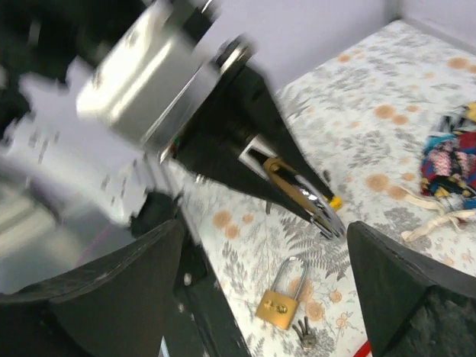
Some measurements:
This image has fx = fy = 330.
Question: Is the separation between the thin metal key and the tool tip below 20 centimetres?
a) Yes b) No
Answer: b

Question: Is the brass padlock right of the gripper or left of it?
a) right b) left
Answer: a

